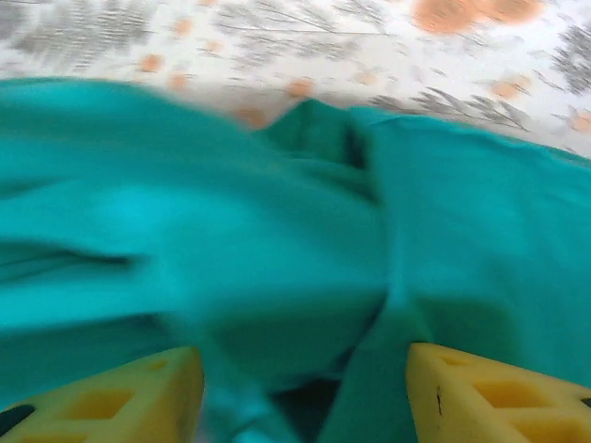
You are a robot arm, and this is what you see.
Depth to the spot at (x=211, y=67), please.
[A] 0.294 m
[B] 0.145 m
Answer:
A
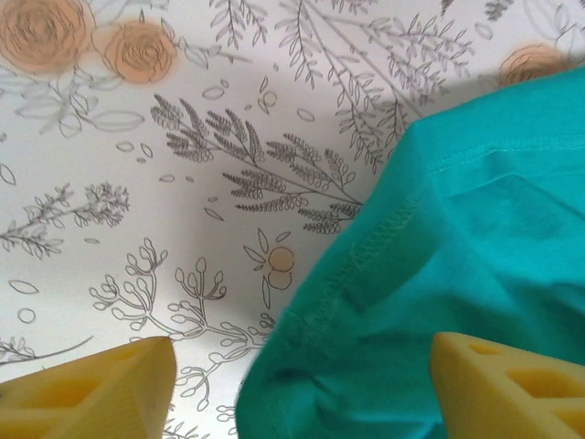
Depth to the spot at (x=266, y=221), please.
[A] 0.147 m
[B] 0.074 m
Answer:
A
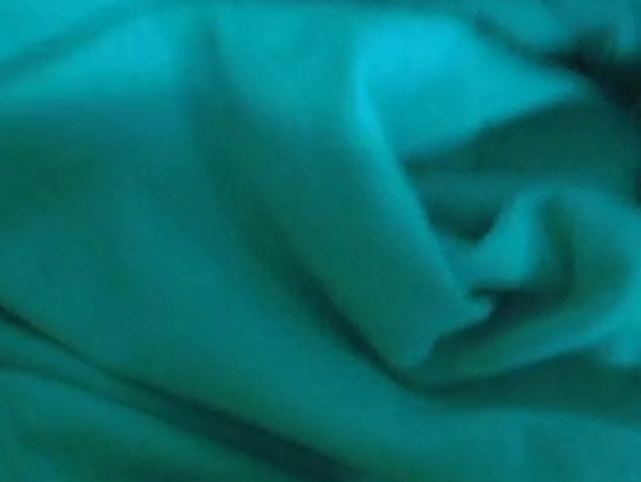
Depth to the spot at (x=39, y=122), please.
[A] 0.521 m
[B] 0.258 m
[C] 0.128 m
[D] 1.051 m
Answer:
C
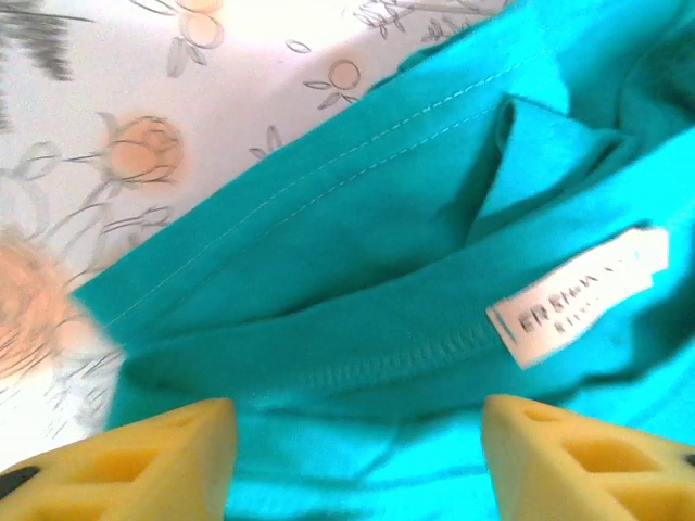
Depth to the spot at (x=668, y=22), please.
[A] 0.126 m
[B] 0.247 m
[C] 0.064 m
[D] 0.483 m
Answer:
A
